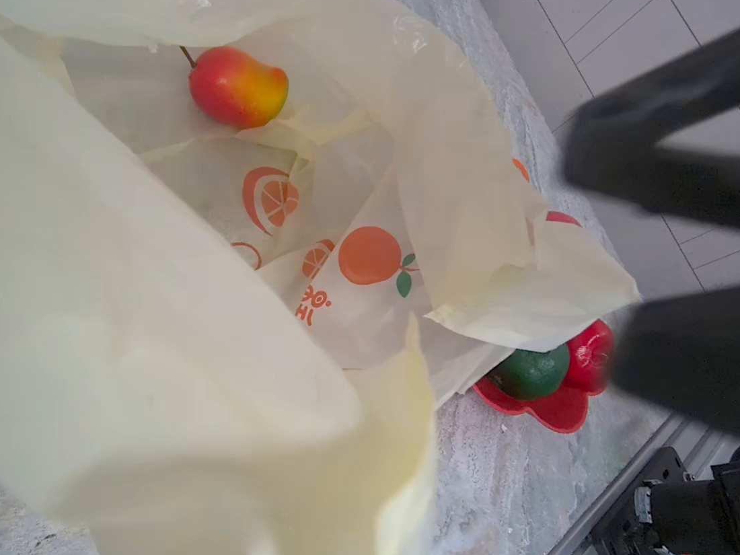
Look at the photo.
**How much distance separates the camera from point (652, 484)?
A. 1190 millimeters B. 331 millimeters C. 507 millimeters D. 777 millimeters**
C

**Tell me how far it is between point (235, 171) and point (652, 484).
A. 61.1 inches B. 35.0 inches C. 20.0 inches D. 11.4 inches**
C

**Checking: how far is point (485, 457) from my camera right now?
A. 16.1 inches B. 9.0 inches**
A

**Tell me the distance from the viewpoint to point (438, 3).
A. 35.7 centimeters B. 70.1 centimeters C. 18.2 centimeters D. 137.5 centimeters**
B

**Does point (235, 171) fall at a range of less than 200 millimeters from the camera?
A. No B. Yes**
A

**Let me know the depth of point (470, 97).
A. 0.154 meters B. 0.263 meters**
B

